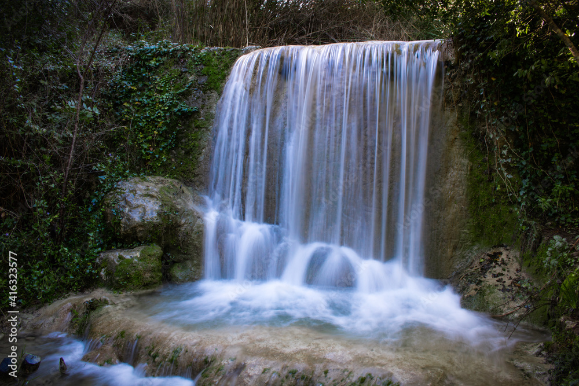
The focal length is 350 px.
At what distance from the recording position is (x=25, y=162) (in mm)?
5168

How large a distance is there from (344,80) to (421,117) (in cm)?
142

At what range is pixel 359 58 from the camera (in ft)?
19.2

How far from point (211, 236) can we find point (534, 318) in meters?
4.68

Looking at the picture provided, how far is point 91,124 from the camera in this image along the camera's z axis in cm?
637

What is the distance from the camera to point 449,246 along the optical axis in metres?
5.31

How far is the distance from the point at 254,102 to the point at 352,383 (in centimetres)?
503

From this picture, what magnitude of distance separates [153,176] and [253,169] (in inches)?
72.6

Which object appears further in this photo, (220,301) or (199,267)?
(199,267)

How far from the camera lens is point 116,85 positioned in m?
7.04

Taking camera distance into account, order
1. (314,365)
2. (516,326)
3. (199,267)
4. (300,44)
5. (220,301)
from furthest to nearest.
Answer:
(300,44) > (199,267) > (220,301) > (516,326) > (314,365)

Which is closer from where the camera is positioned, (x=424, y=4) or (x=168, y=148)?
(x=424, y=4)

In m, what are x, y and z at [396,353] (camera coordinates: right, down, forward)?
(1.03, 1.54, 3.32)

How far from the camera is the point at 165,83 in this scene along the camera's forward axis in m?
7.08

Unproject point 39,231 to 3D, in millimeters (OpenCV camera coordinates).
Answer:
(-3692, 573, 5129)

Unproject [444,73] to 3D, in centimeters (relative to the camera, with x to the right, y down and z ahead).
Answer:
(242, -187, 541)

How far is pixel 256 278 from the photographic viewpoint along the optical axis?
18.8ft

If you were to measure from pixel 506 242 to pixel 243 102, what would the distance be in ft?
16.2

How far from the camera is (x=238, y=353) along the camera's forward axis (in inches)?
130

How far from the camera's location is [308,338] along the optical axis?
3621mm

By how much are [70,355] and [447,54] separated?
6.43 m

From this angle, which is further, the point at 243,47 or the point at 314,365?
the point at 243,47

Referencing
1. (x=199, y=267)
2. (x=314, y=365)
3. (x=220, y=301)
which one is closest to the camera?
(x=314, y=365)
